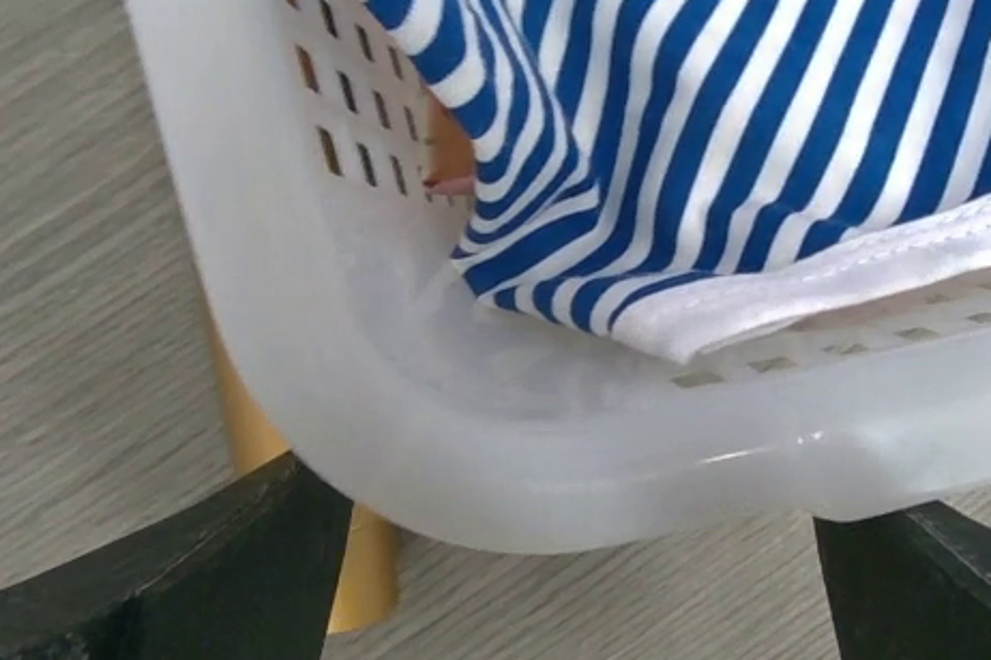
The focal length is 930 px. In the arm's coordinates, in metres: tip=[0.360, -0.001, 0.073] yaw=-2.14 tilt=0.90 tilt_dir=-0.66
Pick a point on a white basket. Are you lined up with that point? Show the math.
White basket: at (518, 436)
Going straight down, the gripper lands at: (579, 468)
Offset right in the image ≈ -0.011 m
Offset up in the image ≈ 0.008 m
Image right, in the arm's axes = (cos(yaw), sin(yaw)) = (cos(-2.14), sin(-2.14)) = (-0.539, -0.842)
Image up, in the arm's axes = (-sin(yaw), cos(yaw)) = (0.842, -0.539)
Move = offset right · image right + offset up · image up = -0.011 · (-0.539, -0.842) + 0.008 · (0.842, -0.539) = (0.013, 0.005) m
Goal = tip + move = (0.360, -0.001) + (0.013, 0.005) = (0.373, 0.004) m
Distance to move = √(0.013² + 0.005²) = 0.014 m
Lined up (within 0.02 m)? 0.014 < 0.02, so yes
